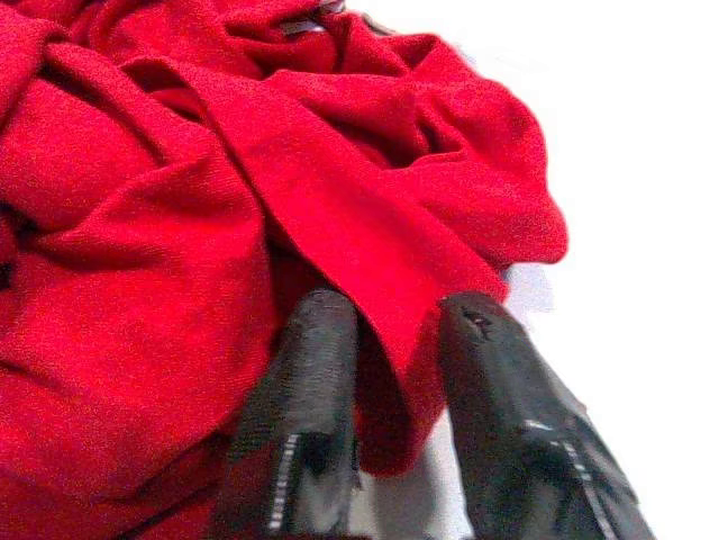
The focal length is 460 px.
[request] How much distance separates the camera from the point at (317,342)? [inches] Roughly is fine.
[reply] 3 inches
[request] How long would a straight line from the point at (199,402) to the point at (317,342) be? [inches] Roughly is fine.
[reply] 1 inch
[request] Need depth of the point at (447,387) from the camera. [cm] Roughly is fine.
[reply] 9 centimetres
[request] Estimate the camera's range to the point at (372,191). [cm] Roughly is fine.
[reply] 11 centimetres
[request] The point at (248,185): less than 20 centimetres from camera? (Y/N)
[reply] Y
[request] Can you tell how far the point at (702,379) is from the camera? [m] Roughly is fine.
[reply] 0.13 metres
